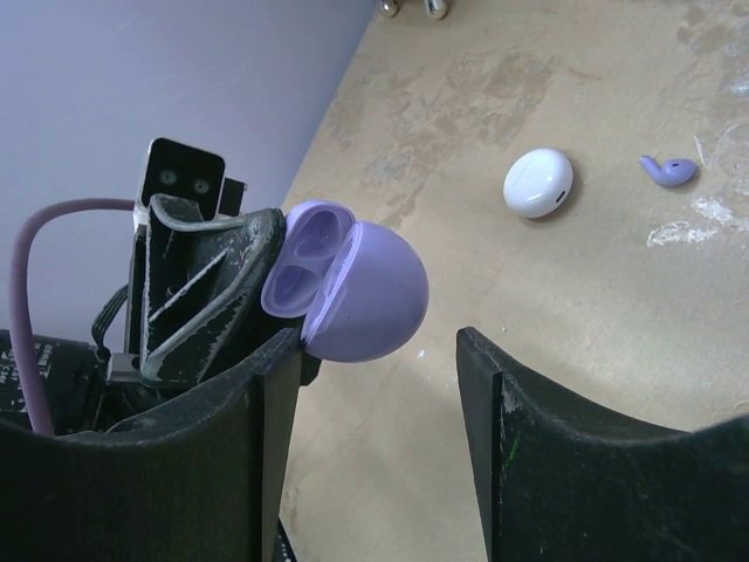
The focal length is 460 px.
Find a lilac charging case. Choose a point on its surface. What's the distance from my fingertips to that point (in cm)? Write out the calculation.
Where the fingertips would meet: pixel (378, 336), depth: about 15.0 cm
Lilac charging case: pixel (344, 274), depth: about 13.0 cm
Ahead = object depth - fingertip depth = 13.0 - 15.0 = -2.0 cm
Right of the fingertips: about -0.9 cm
Down from the fingertips: about -1.9 cm
Total distance = sqrt(ahead^2 + right^2 + down^2) = sqrt((-2.0)^2 + (-0.9)^2 + (-1.9)^2) = 2.9 cm
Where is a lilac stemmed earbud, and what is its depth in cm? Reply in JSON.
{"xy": [677, 170], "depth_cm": 25.1}
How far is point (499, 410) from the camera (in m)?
0.095
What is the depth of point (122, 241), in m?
0.654
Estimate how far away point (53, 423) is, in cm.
21.3
